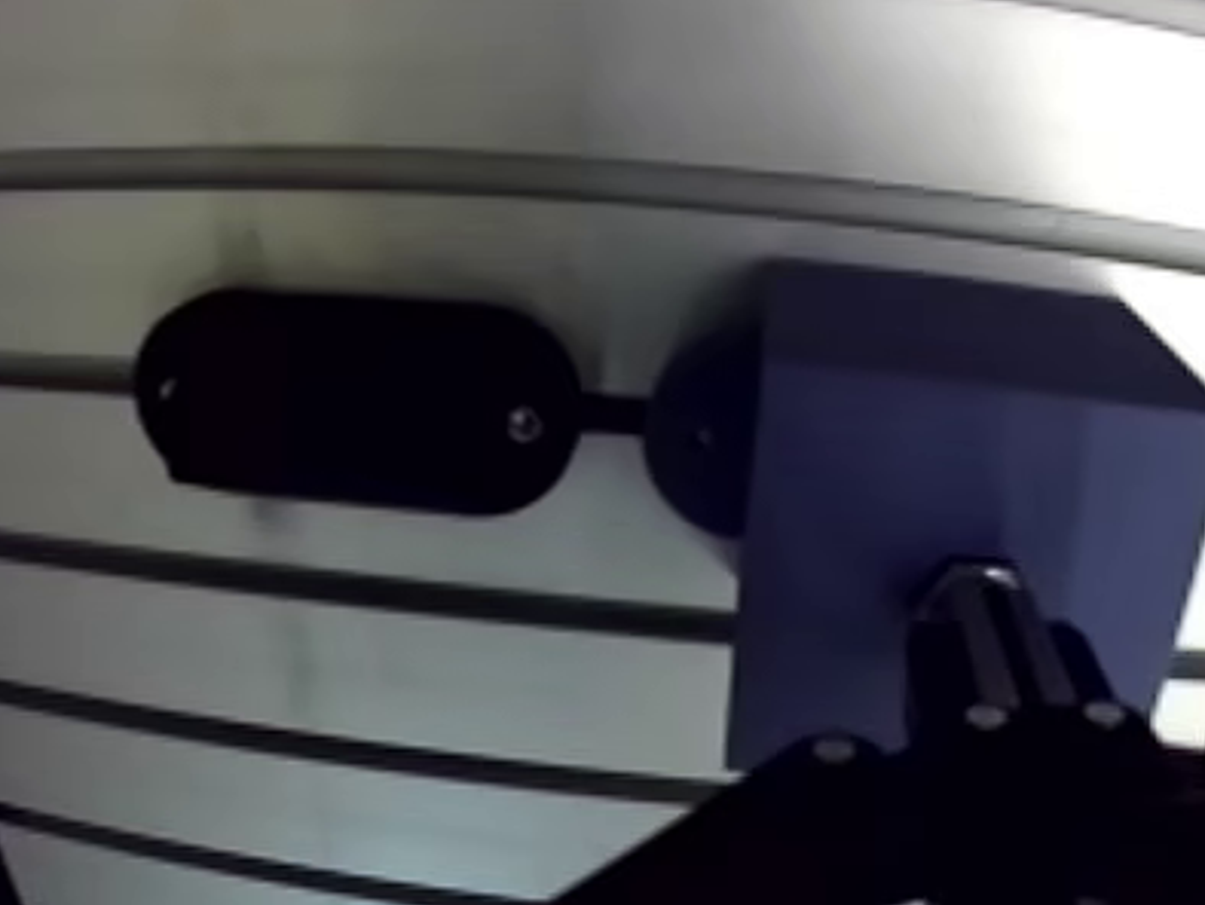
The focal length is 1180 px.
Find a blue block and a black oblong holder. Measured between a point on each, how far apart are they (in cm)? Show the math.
Blue block: at (977, 457), depth ≈ 17.6 cm
Black oblong holder: at (350, 398), depth ≈ 23.3 cm
Difference across the image ≈ 12.1 cm
Depth difference = 23.3 - 17.6 = 5.7 cm
Distance = √(difference across the image² + depth difference²) = √(12.1² + 5.7²) = 13.4 cm
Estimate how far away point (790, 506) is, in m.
0.179
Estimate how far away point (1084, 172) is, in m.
0.224
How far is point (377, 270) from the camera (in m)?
0.234
